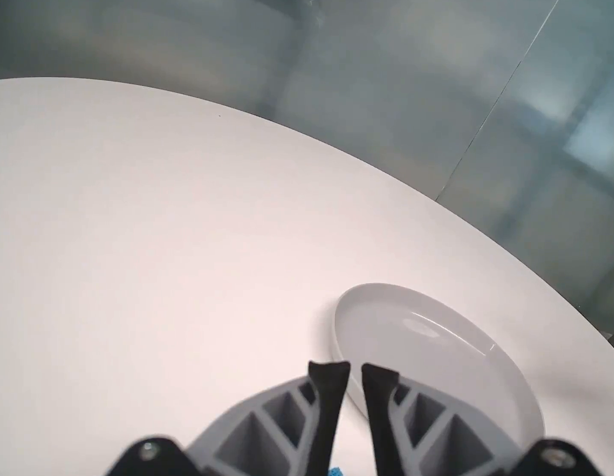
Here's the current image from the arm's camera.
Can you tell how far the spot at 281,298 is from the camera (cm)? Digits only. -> 32.2
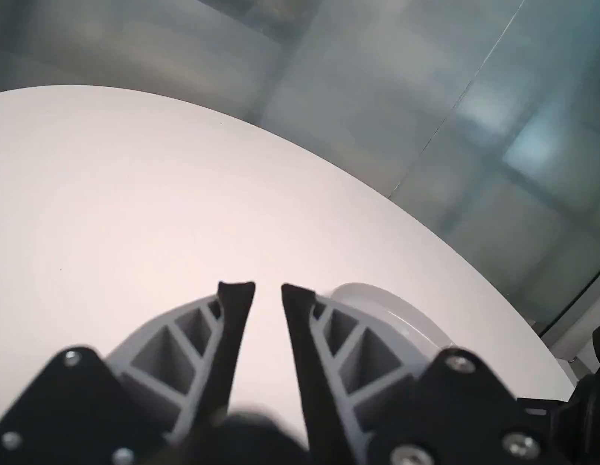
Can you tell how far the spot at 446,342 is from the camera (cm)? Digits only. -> 40.8
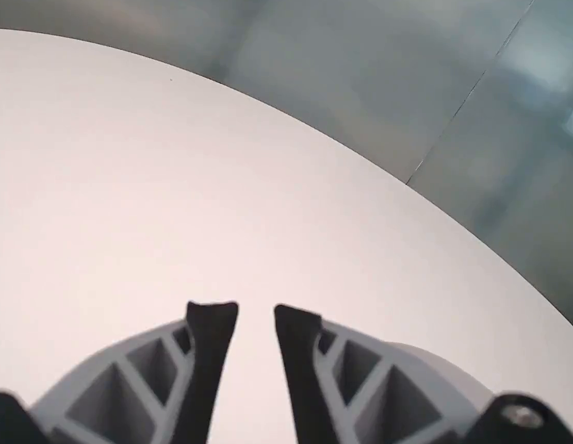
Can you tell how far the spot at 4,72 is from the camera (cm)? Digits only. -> 43.2
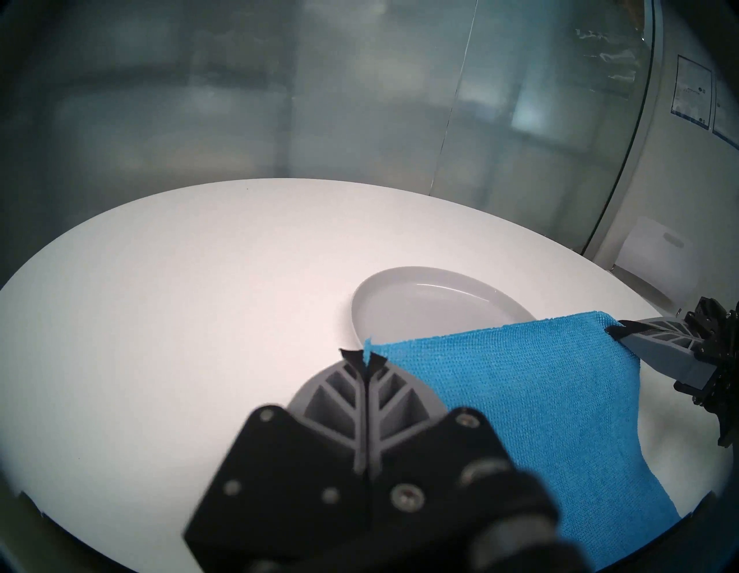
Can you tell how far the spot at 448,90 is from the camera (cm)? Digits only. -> 74.2
